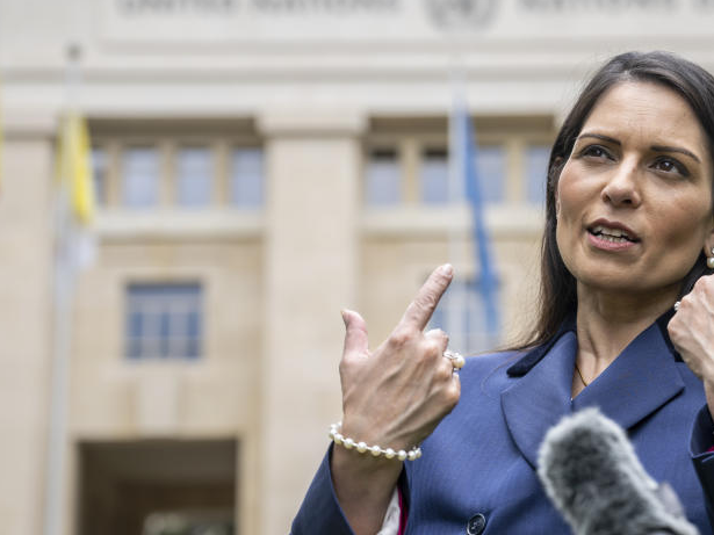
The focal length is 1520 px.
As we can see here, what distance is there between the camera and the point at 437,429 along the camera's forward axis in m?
2.93

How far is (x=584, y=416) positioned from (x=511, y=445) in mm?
869

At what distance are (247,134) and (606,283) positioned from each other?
2699 centimetres

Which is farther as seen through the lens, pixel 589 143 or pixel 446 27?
pixel 446 27

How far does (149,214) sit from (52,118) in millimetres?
2498

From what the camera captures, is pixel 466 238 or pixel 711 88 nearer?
pixel 711 88

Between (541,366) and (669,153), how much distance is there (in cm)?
47

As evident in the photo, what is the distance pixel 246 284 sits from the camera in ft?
94.7

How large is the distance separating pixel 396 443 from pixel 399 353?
0.16 metres

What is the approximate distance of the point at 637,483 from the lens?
1.86 m

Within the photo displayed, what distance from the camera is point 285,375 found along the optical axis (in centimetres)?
2724

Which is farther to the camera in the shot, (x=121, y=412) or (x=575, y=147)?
(x=121, y=412)

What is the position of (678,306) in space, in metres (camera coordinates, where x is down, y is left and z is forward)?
(0.07, -0.54, 2.55)

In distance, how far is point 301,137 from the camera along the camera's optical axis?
28.6 metres

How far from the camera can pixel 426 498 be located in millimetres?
2764

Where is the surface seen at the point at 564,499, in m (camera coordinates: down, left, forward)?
(0.29, -0.26, 1.92)

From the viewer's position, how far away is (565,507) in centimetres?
193

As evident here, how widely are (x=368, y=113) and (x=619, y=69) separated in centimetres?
2573

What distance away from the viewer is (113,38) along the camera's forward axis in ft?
95.7

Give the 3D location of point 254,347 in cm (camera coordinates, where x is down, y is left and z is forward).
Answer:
(150, 190, 2859)

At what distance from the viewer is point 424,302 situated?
2.69 m
